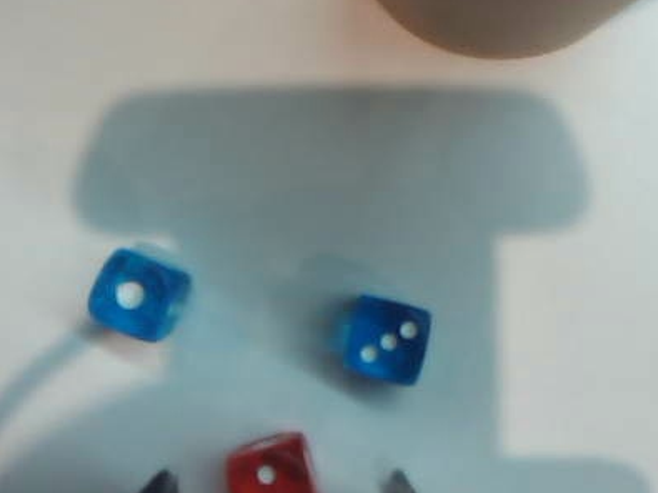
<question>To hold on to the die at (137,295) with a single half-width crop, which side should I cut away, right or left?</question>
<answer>right</answer>
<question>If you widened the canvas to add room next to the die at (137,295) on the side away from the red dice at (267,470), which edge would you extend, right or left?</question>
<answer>left</answer>
